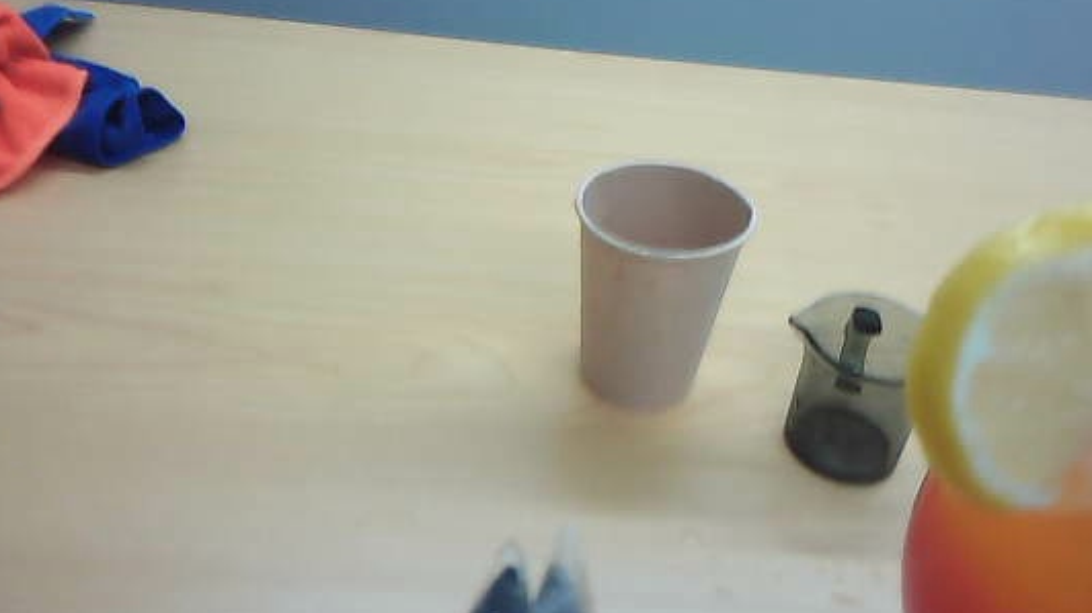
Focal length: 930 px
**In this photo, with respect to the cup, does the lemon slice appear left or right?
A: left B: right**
B

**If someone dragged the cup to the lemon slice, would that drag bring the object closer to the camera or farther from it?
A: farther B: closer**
B

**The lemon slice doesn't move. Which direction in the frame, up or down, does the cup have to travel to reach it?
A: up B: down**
B

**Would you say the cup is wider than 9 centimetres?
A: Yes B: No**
B

